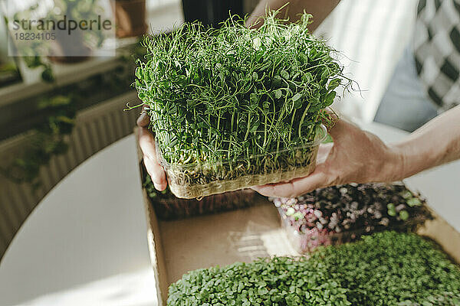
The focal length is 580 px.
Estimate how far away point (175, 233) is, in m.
0.721
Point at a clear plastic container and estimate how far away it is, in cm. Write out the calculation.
Location: (242, 170)
Edges: (169, 183), (316, 157)
Span in pixels = sqrt((316 - 169)^2 + (183 - 157)^2) = 149 px
Actual span ≈ 14.5 cm
Depth = focal length * actual span / span in pixels = 580 * 14.5 / 149 = 56.4 cm
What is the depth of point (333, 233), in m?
0.669
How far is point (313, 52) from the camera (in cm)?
53.4
